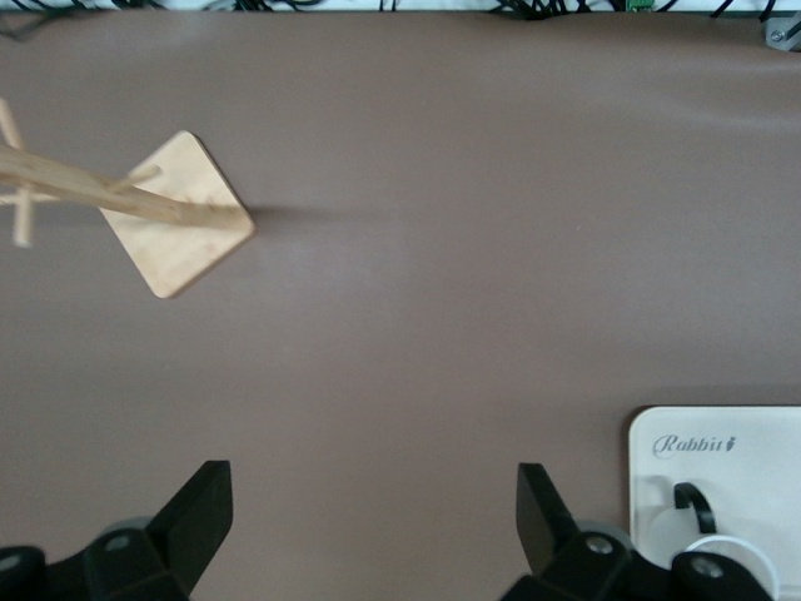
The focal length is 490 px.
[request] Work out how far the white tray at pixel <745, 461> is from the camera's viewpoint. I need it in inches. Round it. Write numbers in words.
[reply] Twenty-one inches
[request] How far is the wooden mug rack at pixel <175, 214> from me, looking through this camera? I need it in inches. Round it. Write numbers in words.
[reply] Twenty-four inches
